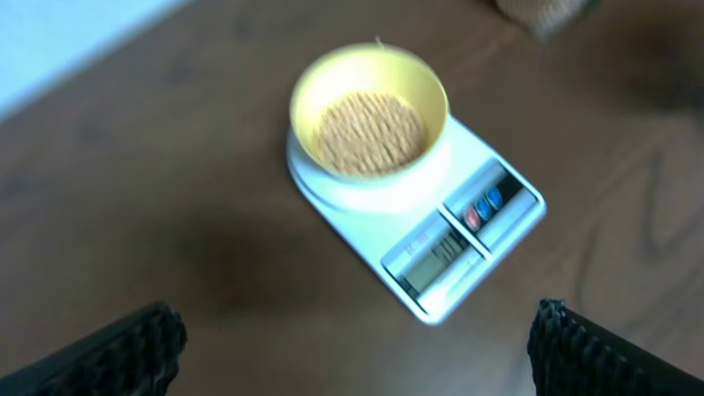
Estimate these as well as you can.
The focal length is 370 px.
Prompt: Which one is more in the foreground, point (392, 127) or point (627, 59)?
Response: Point (392, 127)

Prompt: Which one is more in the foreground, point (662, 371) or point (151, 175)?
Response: Point (662, 371)

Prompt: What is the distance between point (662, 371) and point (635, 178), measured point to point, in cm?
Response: Approximately 34.3 cm

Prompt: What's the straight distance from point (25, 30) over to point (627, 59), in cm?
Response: Approximately 63.2 cm

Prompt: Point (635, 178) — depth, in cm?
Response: Approximately 33.1 cm

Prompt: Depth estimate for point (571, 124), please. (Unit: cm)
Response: Approximately 35.8 cm

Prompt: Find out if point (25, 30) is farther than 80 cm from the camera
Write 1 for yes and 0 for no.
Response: 0

